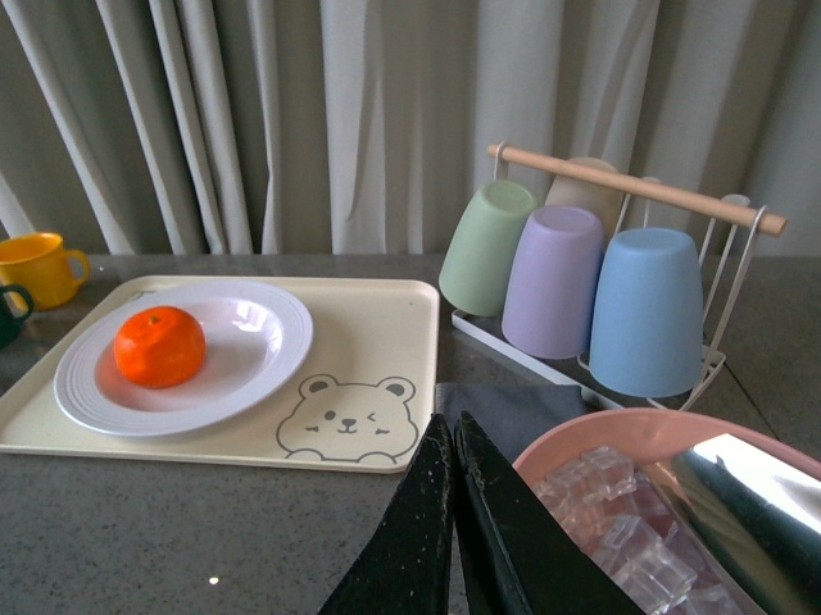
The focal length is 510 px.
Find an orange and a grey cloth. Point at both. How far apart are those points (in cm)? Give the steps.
Orange: pixel (160, 342), depth ≈ 43.2 cm
Grey cloth: pixel (515, 415), depth ≈ 39.9 cm
Difference in the image plane ≈ 29.9 cm
Depth difference = 43.2 - 39.9 = 3.3 cm
Straight-line distance = √(difference in the image plane² + depth difference²) = √(29.9² + 3.3²) = 30.1 cm
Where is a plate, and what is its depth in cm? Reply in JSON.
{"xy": [258, 327], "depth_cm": 52.3}
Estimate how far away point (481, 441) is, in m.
0.088
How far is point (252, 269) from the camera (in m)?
0.652
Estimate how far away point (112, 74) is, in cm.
58.4
